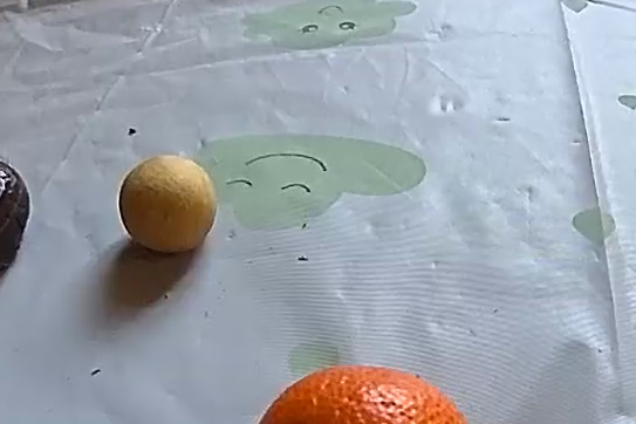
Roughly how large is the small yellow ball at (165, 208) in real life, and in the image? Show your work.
Physical size ≈ 2.6 cm
Opposite edges: (154, 253), (179, 154)
Size in the image = √((179 − 154)² + (253 − 154)²) = 102 px
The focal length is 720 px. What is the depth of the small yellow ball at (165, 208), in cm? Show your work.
Depth = focal length × physical size ÷ size in the image = 720 × 2.6 ÷ 102 = 18.4 cm
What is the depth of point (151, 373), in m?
0.16
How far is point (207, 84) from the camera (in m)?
0.24
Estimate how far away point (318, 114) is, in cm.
22.2
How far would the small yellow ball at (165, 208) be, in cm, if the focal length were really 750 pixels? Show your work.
Depth = focal length × physical size ÷ size in the image = 750 × 2.6 ÷ 102 = 19.1 cm
